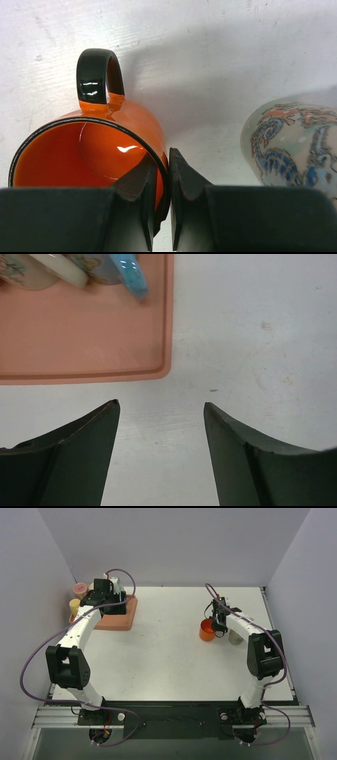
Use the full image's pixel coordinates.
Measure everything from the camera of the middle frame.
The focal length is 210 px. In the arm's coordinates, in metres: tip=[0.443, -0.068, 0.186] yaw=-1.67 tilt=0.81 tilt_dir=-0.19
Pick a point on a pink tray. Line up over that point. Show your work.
Pink tray: pixel (79, 338)
Going straight down, the gripper lands at: (155, 384)
Gap right in the picture: about -0.108 m
Gap up in the picture: about 0.067 m
Picture right, in the arm's axes = (cos(yaw), sin(yaw)) = (cos(-1.67), sin(-1.67)) = (-0.099, -0.995)
Picture up, in the arm's axes = (-sin(yaw), cos(yaw)) = (0.995, -0.099)
Move = gap right * picture right + gap up * picture up = -0.108 * (-0.099, -0.995) + 0.067 * (0.995, -0.099) = (0.077, 0.101) m
New position = tip + move = (0.443, -0.068) + (0.077, 0.101) = (0.520, 0.033) m
Length of the move = sqrt(0.077^2 + 0.101^2) = 0.127 m
Lined up to begin with (within 0.02 m)? 0.127 >= 0.02, so no
